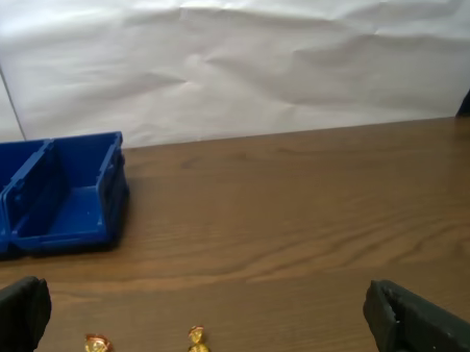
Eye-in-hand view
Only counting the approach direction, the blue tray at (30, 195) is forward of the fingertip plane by 24.9 centimetres.
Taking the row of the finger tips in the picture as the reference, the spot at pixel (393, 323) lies below it.
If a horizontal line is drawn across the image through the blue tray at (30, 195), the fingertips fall below it.
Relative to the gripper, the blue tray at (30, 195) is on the left.
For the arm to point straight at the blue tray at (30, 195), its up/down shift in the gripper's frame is 12.6 centimetres down.
